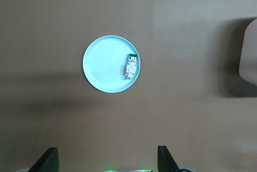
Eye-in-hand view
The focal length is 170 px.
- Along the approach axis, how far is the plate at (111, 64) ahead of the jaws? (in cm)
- 40.2 cm.
